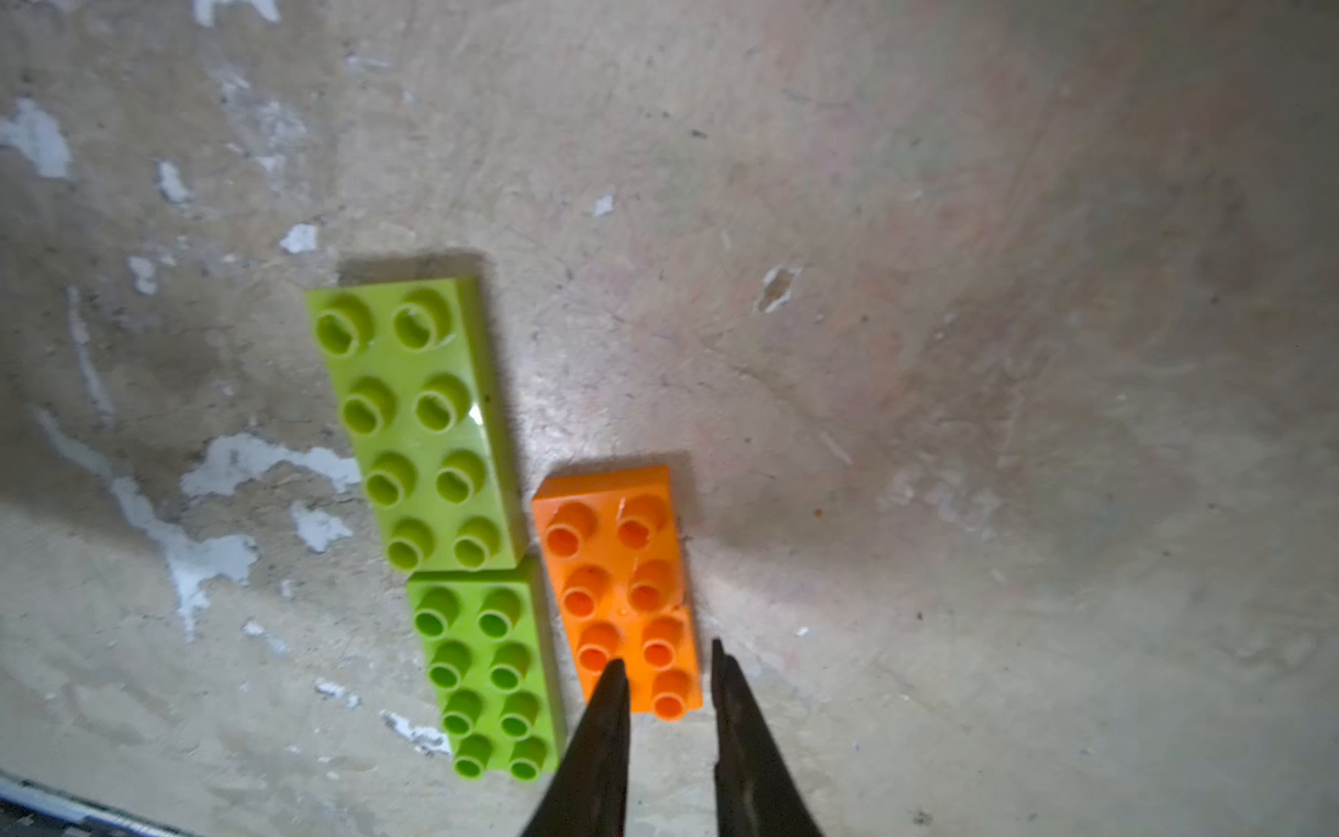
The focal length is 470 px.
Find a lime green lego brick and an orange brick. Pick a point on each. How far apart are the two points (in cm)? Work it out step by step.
Lime green lego brick: pixel (402, 344), depth ≈ 9.2 cm
Orange brick: pixel (607, 515), depth ≈ 10.7 cm
Gap in the image plane ≈ 5.1 cm
Depth gap = 10.7 − 9.2 = 1.5 cm
Straight-line distance = √(gap in the image plane² + depth gap²) = √(5.1² + 1.5²) = 5.3 cm
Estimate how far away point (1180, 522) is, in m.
0.109
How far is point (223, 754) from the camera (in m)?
0.160
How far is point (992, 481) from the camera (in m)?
0.109
